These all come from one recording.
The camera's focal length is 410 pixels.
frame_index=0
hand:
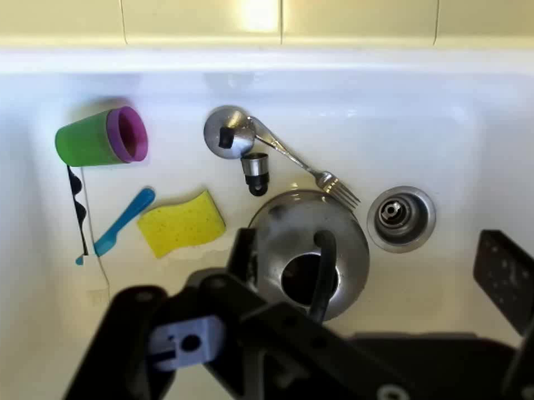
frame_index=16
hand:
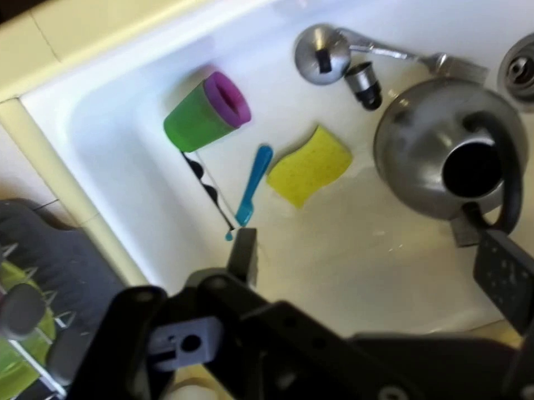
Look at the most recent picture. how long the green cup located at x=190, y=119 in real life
112 mm
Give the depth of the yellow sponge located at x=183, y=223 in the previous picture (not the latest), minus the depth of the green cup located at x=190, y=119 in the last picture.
104 mm
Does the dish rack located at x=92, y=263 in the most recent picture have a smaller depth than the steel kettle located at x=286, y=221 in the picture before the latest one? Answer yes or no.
yes
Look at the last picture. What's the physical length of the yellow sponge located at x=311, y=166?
118 mm
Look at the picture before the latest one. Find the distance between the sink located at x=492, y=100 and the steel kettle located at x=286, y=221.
327 mm
